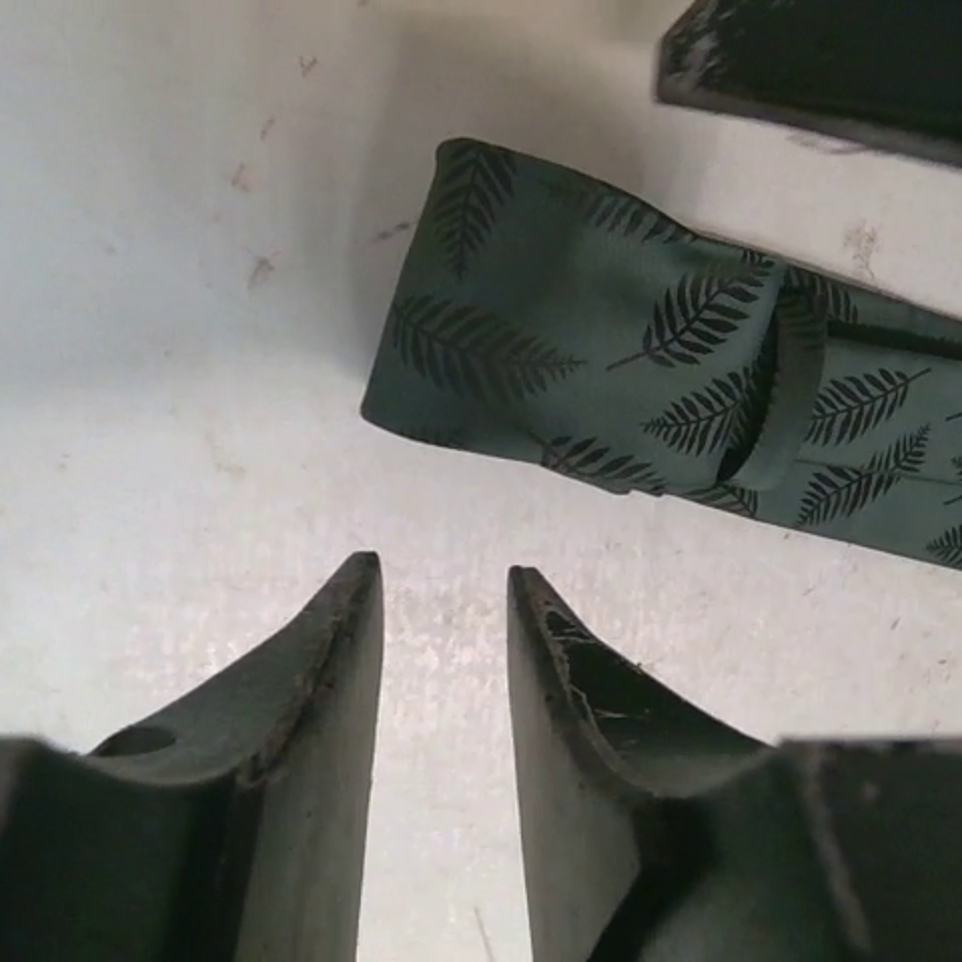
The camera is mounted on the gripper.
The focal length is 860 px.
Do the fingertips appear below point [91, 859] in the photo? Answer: no
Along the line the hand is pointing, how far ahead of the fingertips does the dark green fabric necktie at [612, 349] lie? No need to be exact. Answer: 0.04 m
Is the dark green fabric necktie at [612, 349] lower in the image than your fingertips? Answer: no
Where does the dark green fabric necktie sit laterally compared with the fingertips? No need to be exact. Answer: 0.03 m right
